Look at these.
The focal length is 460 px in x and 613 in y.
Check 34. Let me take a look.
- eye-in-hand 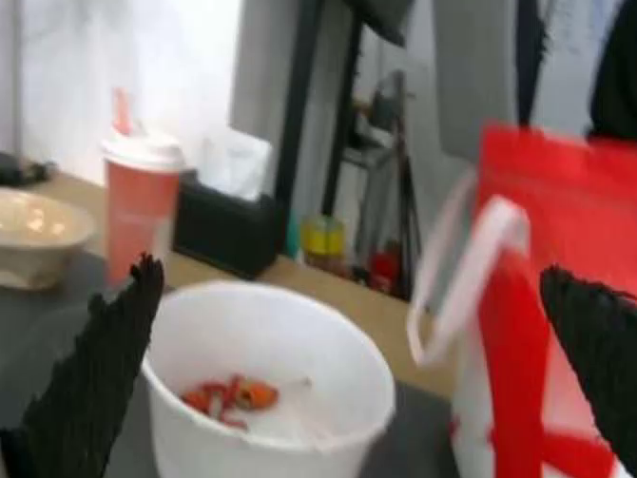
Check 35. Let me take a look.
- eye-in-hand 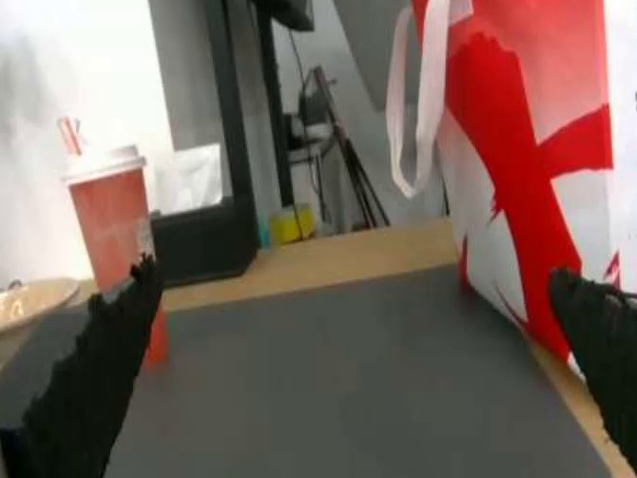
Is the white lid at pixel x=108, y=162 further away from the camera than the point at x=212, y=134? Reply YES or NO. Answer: NO
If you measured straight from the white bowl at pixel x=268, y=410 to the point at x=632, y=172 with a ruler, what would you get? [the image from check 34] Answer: approx 37.9 cm
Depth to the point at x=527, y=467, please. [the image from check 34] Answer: Estimated at 31.5 cm.
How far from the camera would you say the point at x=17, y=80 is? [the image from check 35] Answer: Close to 96.9 cm.
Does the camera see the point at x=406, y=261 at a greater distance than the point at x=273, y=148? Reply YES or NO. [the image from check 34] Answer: YES
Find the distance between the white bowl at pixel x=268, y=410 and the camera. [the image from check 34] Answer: Somewhere near 50.8 cm.
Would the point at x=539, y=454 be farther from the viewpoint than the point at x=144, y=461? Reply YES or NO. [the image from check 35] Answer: NO
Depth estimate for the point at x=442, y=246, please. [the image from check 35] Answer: That's 73.0 cm.
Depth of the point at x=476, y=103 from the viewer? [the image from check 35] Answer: Somewhere near 36.8 cm.
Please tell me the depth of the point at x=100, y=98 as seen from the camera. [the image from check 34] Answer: About 102.2 cm from the camera.
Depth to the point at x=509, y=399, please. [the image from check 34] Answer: Around 33.3 cm.
